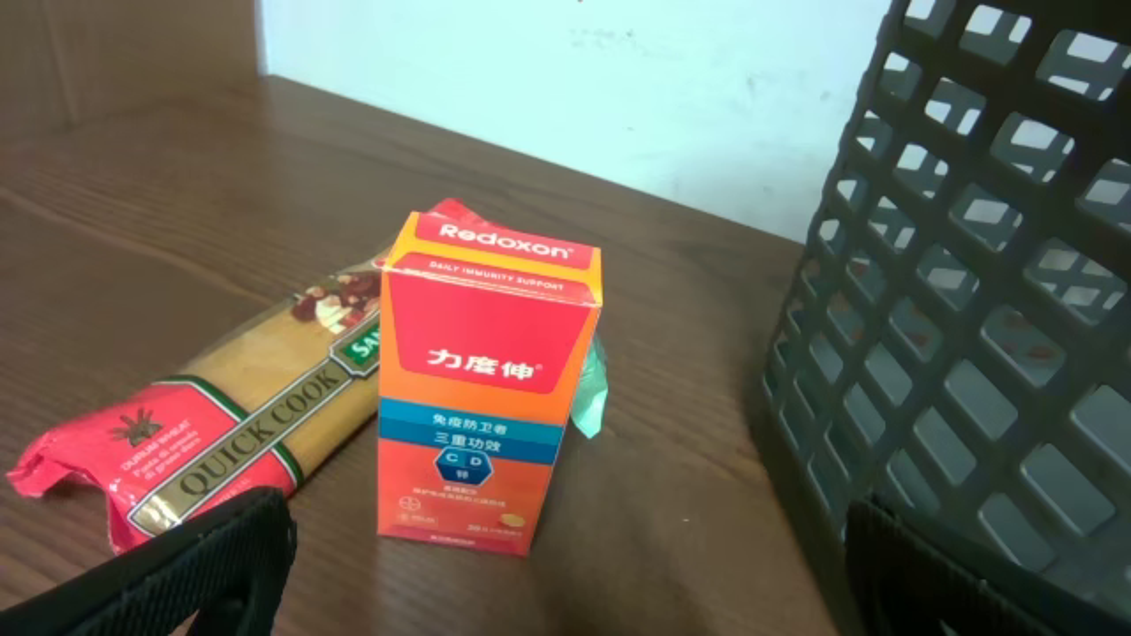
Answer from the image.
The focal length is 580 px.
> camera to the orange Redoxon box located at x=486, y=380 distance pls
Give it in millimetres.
approximately 196 mm
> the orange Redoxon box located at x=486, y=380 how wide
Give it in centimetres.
approximately 6.6 cm
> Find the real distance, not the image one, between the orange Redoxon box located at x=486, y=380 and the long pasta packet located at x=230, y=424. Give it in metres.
approximately 0.131 m
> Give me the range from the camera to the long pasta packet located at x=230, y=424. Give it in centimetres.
approximately 24.6 cm
